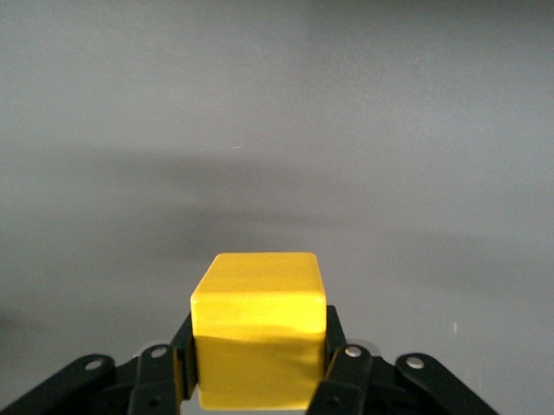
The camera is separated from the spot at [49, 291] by 407 mm.
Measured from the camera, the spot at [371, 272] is 359 mm away.
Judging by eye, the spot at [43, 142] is 350 mm from the camera.
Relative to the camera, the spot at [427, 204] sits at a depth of 332 mm.
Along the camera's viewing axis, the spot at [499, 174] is 317 mm out.
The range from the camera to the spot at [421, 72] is 297 mm.
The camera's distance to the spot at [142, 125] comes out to 335 mm.
